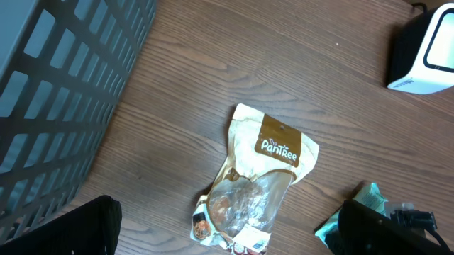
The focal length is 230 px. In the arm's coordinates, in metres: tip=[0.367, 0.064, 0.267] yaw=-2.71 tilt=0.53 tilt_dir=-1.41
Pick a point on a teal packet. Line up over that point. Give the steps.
Teal packet: pixel (369, 197)
Spot straight below the gripper: (201, 158)
Offset right in the picture ≈ 0.272 m
Offset up in the picture ≈ -0.064 m
Picture right, in the arm's axes = (cos(yaw), sin(yaw)) = (cos(-2.71), sin(-2.71)) = (-0.908, -0.418)
Picture up, in the arm's axes = (-sin(yaw), cos(yaw)) = (0.418, -0.908)
Move = offset right * picture right + offset up * picture up = 0.272 * (-0.908, -0.418) + (-0.064) * (0.418, -0.908) = (-0.274, -0.056) m
New position = tip + move = (0.367, 0.064) + (-0.274, -0.056) = (0.093, 0.008) m
Length of the move = sqrt((-0.274)^2 + (-0.056)^2) = 0.280 m
Already lined up (within 0.02 m)? 0.280 >= 0.02, so no
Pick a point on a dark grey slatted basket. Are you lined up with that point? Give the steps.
Dark grey slatted basket: pixel (72, 43)
Spot straight below the gripper: (201, 158)
Offset right in the picture ≈ -0.102 m
Offset up in the picture ≈ 0.097 m
Picture right, in the arm's axes = (cos(yaw), sin(yaw)) = (cos(-2.71), sin(-2.71)) = (-0.908, -0.418)
Picture up, in the arm's axes = (-sin(yaw), cos(yaw)) = (0.418, -0.908)
Move = offset right * picture right + offset up * picture up = -0.102 * (-0.908, -0.418) + 0.097 * (0.418, -0.908) = (0.133, -0.045) m
New position = tip + move = (0.367, 0.064) + (0.133, -0.045) = (0.500, 0.019) m
Length of the move = sqrt(0.133^2 + (-0.045)^2) = 0.140 m
Lined up (within 0.02 m)? 0.140 >= 0.02, so no
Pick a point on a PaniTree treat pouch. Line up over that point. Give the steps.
PaniTree treat pouch: pixel (273, 152)
Spot straight below the gripper: (201, 158)
Offset right in the picture ≈ 0.100 m
Offset up in the picture ≈ 0.011 m
Picture right, in the arm's axes = (cos(yaw), sin(yaw)) = (cos(-2.71), sin(-2.71)) = (-0.908, -0.418)
Picture up, in the arm's axes = (-sin(yaw), cos(yaw)) = (0.418, -0.908)
Move = offset right * picture right + offset up * picture up = 0.100 * (-0.908, -0.418) + 0.011 * (0.418, -0.908) = (-0.086, -0.052) m
New position = tip + move = (0.367, 0.064) + (-0.086, -0.052) = (0.281, 0.012) m
Length of the move = sqrt((-0.086)^2 + (-0.052)^2) = 0.100 m
Already lined up (within 0.02 m)? 0.100 >= 0.02, so no
